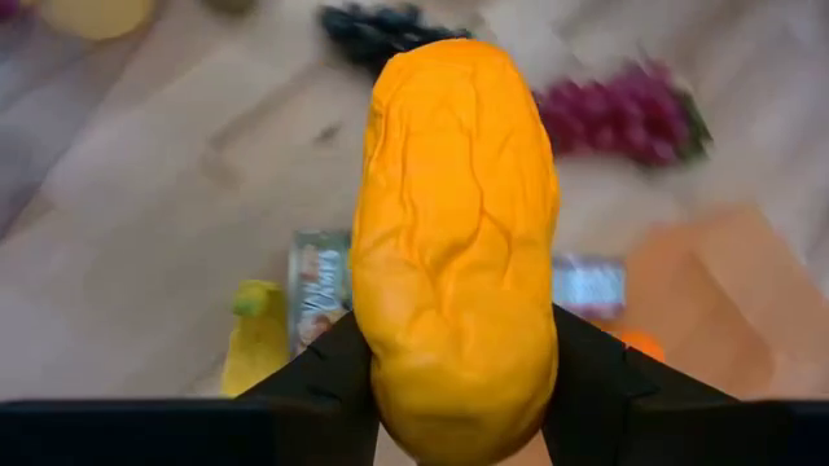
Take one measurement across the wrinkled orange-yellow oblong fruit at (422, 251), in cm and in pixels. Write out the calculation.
Physical span ≈ 4.0 cm
Opposite edges: (350, 251), (549, 252)
Span in the image = √((549 - 350)² + (252 - 251)²) = 199 px
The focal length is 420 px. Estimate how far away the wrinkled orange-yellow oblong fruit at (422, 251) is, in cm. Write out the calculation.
Distance = focal length × physical span / span in the image = 420 × 4.0 / 199 = 8.4 cm
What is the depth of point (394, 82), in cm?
9.2
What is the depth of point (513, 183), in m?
0.08
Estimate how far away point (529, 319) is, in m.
0.08
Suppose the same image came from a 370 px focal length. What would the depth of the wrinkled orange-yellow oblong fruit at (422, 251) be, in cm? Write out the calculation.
Distance = focal length × physical span / span in the image = 370 × 4.0 / 199 = 7.4 cm
